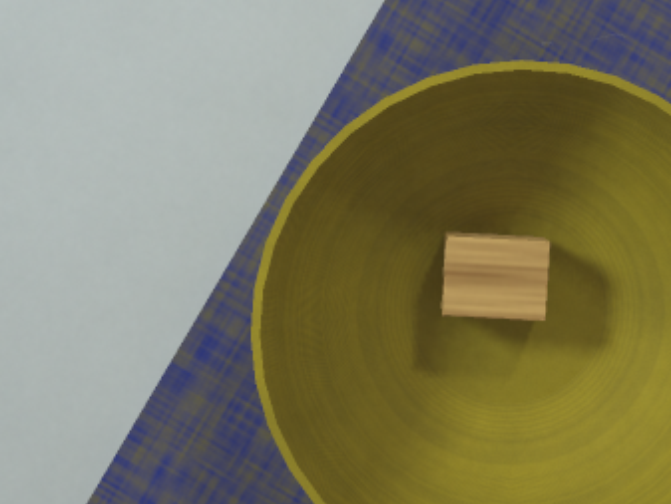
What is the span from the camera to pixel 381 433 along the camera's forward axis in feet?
1.306

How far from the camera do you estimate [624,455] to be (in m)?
0.390

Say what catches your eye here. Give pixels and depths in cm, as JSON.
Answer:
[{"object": "block", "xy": [494, 275], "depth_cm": 38.2}, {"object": "bowl", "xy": [514, 405], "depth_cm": 40.9}]

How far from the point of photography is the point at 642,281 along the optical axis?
397 millimetres

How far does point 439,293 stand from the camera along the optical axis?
40.8 centimetres

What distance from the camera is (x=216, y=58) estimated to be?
0.413 meters

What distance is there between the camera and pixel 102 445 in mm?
430

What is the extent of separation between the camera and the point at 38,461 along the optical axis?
43.3 centimetres

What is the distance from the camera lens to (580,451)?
39.9 cm
